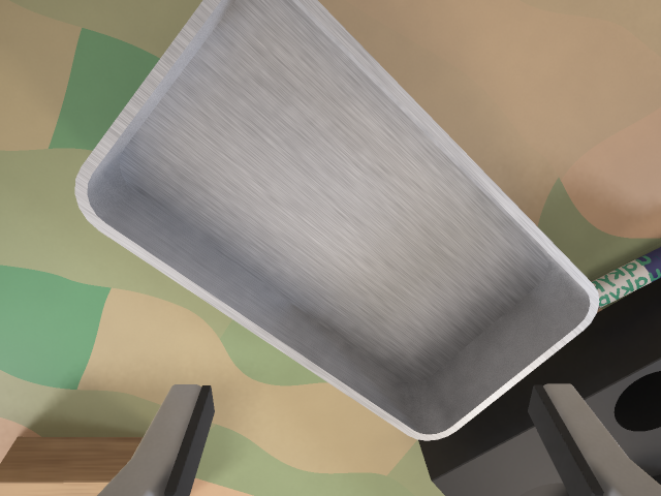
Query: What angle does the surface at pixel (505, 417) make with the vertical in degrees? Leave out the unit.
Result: 0
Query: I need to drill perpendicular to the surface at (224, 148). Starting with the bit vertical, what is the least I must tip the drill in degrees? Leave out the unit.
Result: 0
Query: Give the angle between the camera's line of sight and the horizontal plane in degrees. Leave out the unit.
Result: 64
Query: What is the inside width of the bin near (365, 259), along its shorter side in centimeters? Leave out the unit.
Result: 10.1
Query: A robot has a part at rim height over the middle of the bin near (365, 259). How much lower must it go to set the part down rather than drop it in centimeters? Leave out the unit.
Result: 3.7
